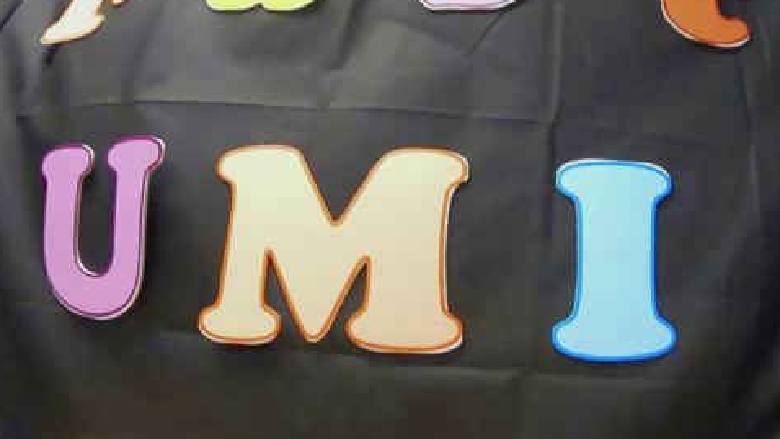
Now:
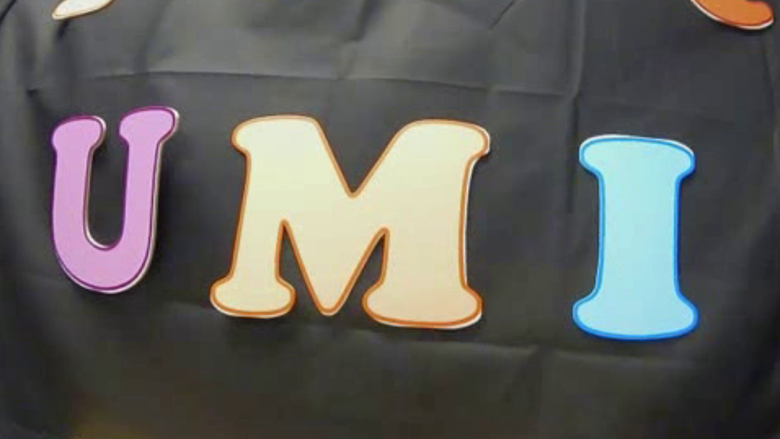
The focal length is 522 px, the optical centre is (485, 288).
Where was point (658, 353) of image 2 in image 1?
[637, 373]
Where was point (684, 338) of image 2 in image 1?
[663, 358]
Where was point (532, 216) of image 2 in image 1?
[512, 241]
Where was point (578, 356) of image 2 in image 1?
[558, 378]
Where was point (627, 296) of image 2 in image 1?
[605, 318]
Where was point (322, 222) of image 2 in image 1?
[305, 251]
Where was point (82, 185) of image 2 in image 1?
[72, 213]
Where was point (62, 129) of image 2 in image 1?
[52, 157]
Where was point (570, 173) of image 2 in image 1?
[548, 198]
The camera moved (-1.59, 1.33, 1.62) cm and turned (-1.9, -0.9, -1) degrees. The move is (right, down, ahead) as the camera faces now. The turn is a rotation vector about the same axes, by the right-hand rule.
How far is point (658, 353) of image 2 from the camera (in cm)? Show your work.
Match in image 1: (637, 373)
Lens distortion: too large to triangulate
Depth ≈ 65.4 cm
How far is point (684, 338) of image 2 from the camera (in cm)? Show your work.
Match in image 1: (663, 358)
Lens distortion: too large to triangulate
Depth ≈ 65.6 cm
